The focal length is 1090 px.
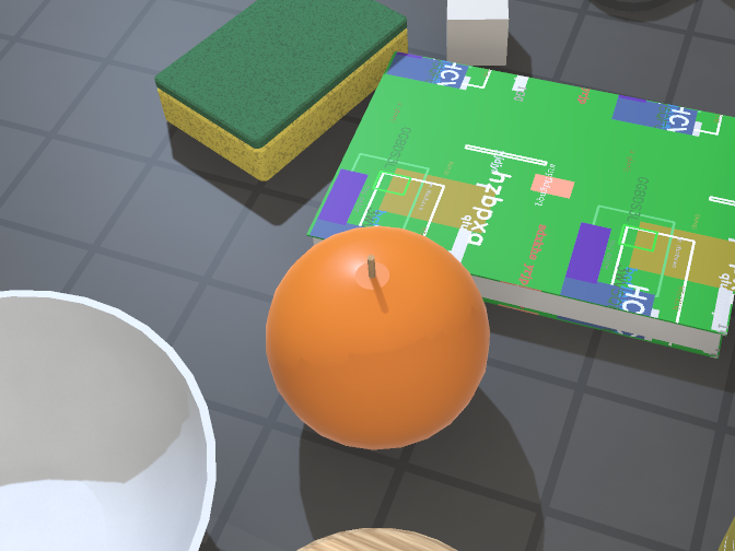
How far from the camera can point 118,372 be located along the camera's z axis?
0.42 m

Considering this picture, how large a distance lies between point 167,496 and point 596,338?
18.4 cm

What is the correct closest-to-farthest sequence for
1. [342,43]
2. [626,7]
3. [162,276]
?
1. [162,276]
2. [342,43]
3. [626,7]

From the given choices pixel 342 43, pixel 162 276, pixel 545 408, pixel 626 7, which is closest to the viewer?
pixel 545 408

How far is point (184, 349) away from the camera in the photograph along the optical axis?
0.46 m

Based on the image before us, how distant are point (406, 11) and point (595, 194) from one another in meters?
0.17

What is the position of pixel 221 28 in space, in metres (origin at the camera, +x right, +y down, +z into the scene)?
(-0.072, -0.121, 0.538)

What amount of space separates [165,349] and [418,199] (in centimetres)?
14.0

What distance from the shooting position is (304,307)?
38.3 cm

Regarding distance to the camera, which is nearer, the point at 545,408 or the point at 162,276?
the point at 545,408

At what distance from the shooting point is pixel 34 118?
21.62 inches

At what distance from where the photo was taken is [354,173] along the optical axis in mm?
491

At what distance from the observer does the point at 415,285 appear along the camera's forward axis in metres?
0.38

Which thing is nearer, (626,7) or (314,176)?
(314,176)

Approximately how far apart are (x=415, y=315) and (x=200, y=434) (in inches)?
3.36

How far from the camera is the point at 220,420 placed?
0.44 metres

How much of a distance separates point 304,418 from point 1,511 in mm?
123

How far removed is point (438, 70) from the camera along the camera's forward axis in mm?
529

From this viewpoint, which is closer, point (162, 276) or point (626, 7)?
point (162, 276)

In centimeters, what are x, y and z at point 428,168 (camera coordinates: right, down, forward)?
(2.7, -4.8, 49.1)

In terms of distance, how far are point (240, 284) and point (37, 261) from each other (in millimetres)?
94

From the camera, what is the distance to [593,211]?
1.543 ft

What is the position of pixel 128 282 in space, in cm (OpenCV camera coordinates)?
(-10.5, 0.3, 48.4)
